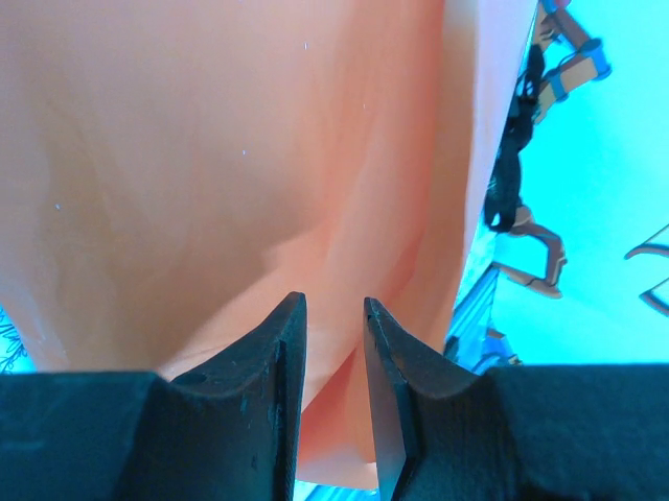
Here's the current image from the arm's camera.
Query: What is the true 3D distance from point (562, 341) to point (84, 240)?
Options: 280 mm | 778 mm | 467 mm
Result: 778 mm
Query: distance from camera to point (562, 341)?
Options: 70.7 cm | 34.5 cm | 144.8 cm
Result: 70.7 cm
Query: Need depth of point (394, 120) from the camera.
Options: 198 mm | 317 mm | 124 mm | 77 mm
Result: 198 mm
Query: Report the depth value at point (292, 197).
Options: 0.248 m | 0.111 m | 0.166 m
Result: 0.166 m
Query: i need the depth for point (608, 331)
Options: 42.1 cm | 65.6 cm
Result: 65.6 cm
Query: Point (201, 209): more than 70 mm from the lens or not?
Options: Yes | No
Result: Yes
